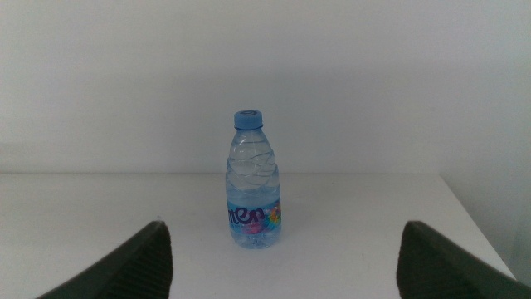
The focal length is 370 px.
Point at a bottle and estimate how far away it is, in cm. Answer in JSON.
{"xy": [251, 175], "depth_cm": 42.5}
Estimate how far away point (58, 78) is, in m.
0.637
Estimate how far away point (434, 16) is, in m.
0.537
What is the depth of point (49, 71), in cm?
63.5
